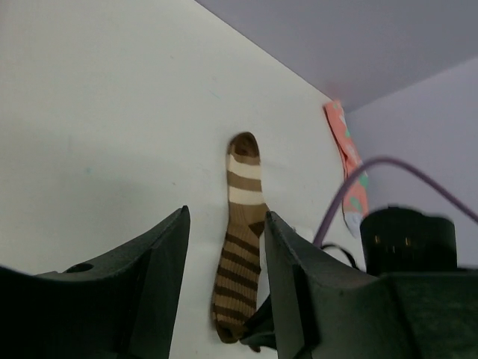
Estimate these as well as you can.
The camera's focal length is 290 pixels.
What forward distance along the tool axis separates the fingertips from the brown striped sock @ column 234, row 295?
4.9 centimeters
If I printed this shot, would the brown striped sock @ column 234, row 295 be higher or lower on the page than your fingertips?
lower
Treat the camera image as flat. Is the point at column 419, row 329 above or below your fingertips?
below
